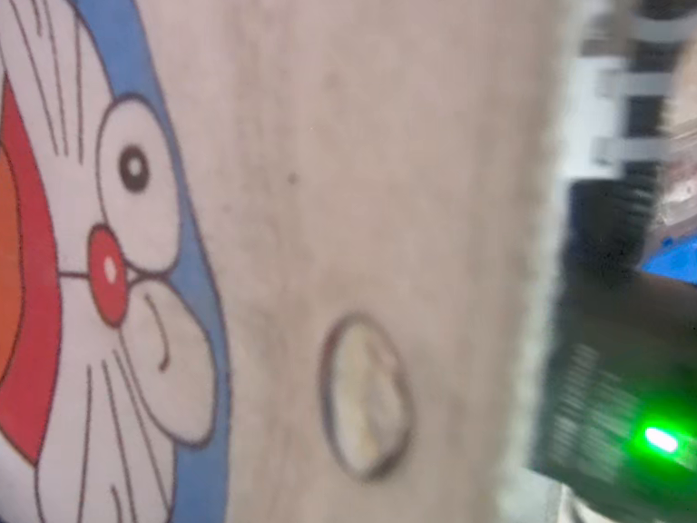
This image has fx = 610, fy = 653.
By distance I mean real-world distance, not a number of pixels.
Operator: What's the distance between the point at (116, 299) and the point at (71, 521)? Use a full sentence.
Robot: The Euclidean distance from the point at (116, 299) to the point at (71, 521) measures 1.7 inches.
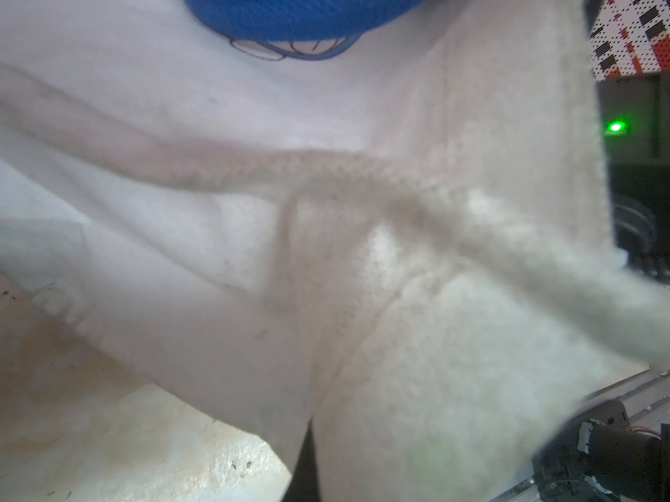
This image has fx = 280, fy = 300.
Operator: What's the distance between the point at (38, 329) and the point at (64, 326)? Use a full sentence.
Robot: The Euclidean distance from the point at (38, 329) to the point at (64, 326) measures 0.5 inches.
